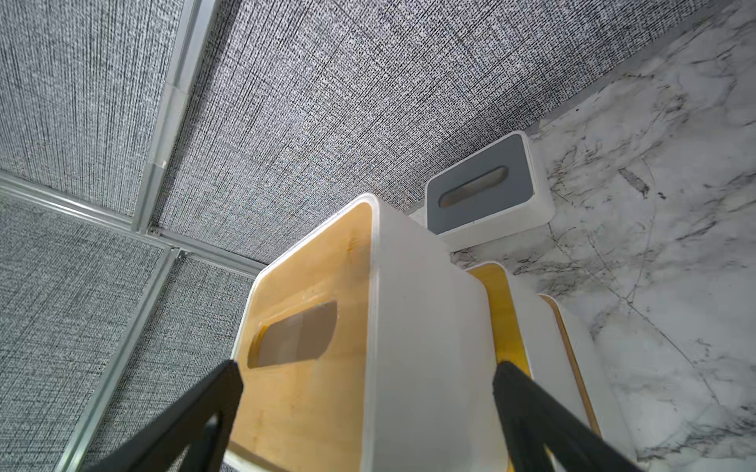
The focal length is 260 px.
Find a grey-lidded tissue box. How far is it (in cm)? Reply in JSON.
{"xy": [489, 199], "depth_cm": 38.5}
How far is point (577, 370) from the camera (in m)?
0.212
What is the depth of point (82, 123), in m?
0.493
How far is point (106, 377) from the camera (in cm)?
56.0
